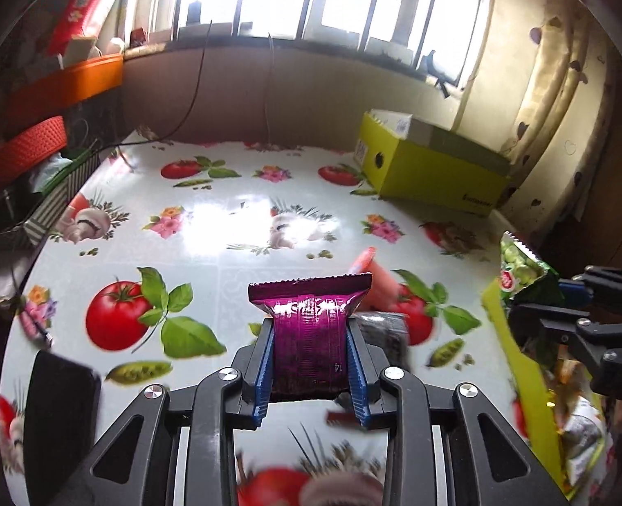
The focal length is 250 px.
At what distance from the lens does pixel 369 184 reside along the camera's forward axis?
1.275 feet

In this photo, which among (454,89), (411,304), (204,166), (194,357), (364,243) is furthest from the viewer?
(454,89)

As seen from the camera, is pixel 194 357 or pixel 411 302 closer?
pixel 194 357

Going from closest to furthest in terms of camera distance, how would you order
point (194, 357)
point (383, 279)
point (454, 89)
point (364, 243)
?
point (194, 357) → point (383, 279) → point (364, 243) → point (454, 89)

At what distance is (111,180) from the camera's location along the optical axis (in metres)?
0.257

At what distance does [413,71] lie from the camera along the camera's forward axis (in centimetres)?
45.2

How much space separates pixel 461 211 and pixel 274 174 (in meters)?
0.335

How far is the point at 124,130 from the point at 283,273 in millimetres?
565

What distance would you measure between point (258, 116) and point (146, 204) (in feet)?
1.156

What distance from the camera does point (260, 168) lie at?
1.180 ft

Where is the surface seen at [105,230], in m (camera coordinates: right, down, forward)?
(-0.231, -0.028, 0.213)

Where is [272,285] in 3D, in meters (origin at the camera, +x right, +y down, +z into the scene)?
(-0.020, 0.016, 0.127)

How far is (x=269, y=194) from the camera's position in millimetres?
310

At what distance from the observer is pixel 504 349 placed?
0.192 meters

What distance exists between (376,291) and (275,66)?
0.504 metres

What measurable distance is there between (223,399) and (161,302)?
14.2 cm

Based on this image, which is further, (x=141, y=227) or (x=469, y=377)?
(x=141, y=227)

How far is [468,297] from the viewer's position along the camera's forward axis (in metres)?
0.239

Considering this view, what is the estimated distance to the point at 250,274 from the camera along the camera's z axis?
21.2 centimetres

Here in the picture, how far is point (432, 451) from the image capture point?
4.2 centimetres

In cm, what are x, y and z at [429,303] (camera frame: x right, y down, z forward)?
(11.6, 4.8, 22.4)

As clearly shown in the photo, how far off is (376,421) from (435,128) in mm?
351

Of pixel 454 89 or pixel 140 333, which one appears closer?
pixel 140 333
